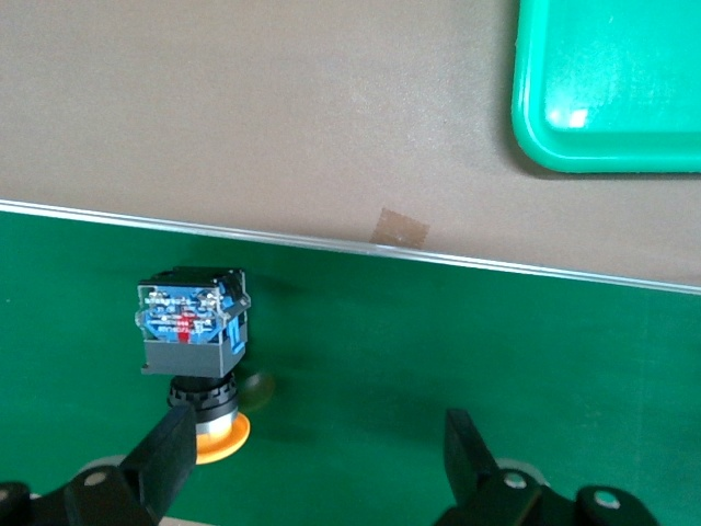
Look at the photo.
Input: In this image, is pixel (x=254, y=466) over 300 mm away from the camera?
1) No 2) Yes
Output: 1
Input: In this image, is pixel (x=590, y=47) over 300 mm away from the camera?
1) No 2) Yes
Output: 1
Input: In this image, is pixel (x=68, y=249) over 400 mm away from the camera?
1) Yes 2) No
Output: 2
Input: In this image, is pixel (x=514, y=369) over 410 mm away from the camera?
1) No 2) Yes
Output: 1
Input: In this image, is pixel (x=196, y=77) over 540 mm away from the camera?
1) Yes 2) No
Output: 2
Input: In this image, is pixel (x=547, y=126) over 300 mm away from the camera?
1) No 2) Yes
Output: 1
